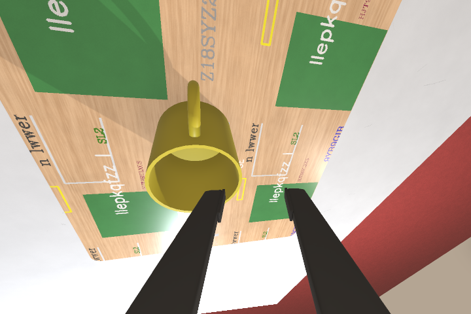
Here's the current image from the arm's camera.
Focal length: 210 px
whats the distance gripper tips -> the mug located at (193, 165)
Don't use digits. -> twenty centimetres
How much reach is still needed along the approach axis to get level with point (316, 59)? Don't use digits. -> eighteen centimetres
Horizontal alignment with point (389, 120) requires moving which way, left or right? -> right
Determine whether the gripper is lined up with point (316, 59) to a tolerance of 4 centimetres. -> no
what sideways move puts the gripper in line with point (450, 61)? Don't use digits. -> right twenty-six centimetres
Teleop question: on the wrist feed, do I drive up or down to aim at point (450, 61)? -> up
